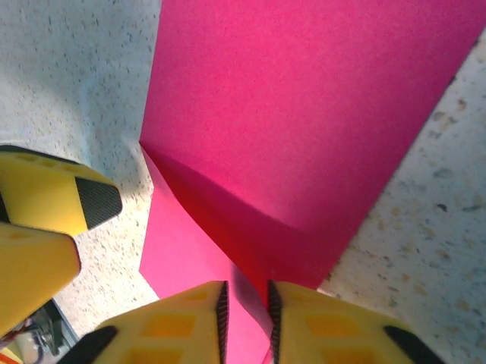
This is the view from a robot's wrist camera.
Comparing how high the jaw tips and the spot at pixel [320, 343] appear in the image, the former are higher.
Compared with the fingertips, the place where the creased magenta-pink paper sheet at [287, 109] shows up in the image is higher.
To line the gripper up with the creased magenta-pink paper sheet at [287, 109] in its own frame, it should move 12mm right and 52mm up.
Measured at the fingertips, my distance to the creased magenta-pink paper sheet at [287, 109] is 59mm.
